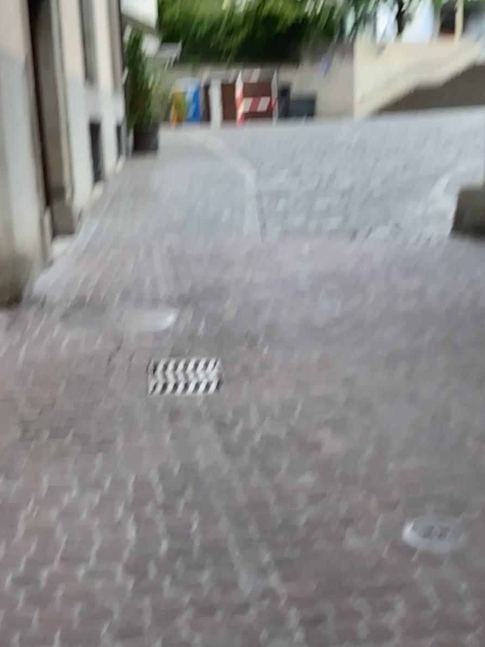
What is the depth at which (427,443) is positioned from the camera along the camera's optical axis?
358cm

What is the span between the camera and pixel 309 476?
10.9ft

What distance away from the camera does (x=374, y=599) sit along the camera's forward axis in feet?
8.27

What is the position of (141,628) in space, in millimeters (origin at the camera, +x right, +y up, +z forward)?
(-276, -828, 2388)

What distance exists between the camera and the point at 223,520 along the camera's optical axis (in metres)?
3.00

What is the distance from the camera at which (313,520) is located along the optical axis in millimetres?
2986

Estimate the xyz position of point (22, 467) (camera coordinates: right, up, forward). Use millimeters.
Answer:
(-858, -562, 3418)

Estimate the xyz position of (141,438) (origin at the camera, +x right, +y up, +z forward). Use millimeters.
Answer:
(-429, -489, 3713)

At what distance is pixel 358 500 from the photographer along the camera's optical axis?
10.2 feet

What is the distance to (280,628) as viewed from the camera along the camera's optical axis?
2397mm

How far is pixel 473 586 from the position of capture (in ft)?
8.41

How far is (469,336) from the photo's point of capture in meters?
4.93
